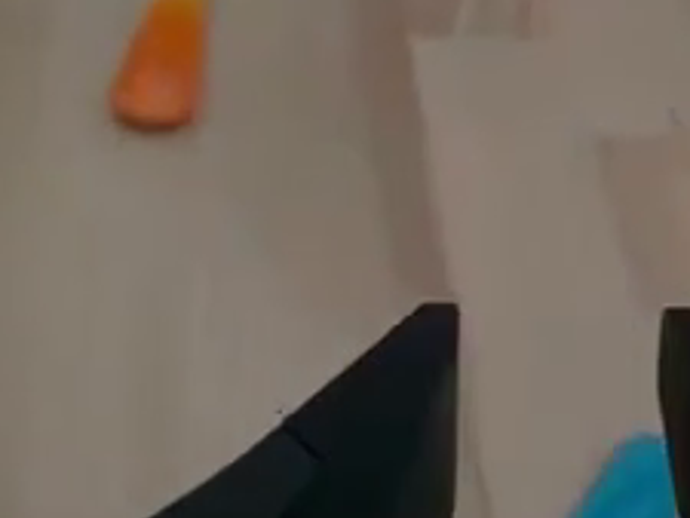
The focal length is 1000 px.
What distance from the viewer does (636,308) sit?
242 millimetres

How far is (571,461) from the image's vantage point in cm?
22.2

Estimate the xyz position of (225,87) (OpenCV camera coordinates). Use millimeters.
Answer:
(-30, -45, 262)

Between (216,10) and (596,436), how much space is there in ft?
0.493

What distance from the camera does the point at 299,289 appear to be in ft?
0.776

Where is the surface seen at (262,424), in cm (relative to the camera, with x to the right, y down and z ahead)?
(-1.7, 3.5, 22.1)

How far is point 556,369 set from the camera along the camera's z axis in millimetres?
232

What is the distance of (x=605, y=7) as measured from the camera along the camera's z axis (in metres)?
0.288

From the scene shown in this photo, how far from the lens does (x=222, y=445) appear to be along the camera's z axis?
21.8cm

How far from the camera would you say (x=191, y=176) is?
248mm

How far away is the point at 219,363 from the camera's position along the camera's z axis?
0.744 feet

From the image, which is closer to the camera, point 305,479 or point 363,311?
point 305,479

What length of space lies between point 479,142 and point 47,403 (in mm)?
121

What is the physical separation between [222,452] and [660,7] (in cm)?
18.4

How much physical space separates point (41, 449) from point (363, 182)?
0.095 metres

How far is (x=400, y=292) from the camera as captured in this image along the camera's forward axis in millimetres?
238

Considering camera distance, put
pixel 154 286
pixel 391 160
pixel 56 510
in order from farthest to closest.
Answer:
pixel 391 160, pixel 154 286, pixel 56 510

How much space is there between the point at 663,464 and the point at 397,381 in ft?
0.508

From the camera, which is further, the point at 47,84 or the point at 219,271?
the point at 47,84

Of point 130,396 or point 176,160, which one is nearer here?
point 130,396

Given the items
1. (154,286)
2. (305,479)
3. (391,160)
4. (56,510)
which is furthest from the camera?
(391,160)

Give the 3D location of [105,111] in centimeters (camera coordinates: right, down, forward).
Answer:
(-5.8, -3.7, 25.5)

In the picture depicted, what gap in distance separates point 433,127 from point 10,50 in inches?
4.28
